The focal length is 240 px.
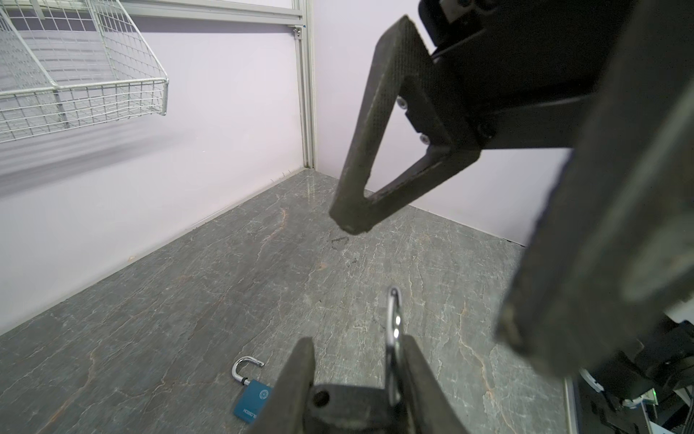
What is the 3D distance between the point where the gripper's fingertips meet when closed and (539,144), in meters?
0.107

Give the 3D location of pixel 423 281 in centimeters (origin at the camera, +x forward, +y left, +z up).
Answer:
(46.4, -13.8, -12.1)

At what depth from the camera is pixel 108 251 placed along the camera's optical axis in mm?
458

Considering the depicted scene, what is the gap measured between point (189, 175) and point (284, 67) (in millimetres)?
377

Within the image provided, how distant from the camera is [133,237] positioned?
1.602 feet

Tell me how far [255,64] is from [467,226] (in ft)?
2.141

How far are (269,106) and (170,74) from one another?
0.803 ft

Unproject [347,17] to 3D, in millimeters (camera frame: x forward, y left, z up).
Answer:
(613, 11, 462)

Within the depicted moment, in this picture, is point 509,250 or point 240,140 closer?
point 509,250

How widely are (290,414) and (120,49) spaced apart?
555 mm

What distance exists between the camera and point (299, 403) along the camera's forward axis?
0.067 m

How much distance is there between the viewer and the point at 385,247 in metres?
0.535

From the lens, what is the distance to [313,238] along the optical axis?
1.794 ft

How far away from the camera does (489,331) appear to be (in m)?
0.390

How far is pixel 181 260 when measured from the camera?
47.8 cm

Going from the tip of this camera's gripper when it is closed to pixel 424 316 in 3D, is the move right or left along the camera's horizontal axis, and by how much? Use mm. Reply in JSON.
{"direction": "right", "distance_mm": 123}

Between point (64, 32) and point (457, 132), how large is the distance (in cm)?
53.3

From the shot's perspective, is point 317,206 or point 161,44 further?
point 317,206

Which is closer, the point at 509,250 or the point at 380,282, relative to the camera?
the point at 380,282

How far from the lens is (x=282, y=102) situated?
0.715 meters

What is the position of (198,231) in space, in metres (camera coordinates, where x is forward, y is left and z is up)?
(0.549, 0.345, -0.037)

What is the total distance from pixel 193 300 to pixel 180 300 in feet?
0.070

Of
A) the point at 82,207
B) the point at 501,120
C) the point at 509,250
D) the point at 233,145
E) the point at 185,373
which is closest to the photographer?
the point at 501,120

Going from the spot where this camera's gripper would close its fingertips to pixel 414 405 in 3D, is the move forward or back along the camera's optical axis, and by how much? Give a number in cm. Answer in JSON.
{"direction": "back", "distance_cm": 2.8}

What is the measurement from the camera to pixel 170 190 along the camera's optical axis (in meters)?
0.526

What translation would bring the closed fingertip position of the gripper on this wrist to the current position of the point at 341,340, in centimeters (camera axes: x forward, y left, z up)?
(27.5, 1.4, -12.9)

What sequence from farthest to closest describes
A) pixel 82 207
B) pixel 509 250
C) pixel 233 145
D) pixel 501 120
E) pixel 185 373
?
1. pixel 233 145
2. pixel 509 250
3. pixel 82 207
4. pixel 185 373
5. pixel 501 120
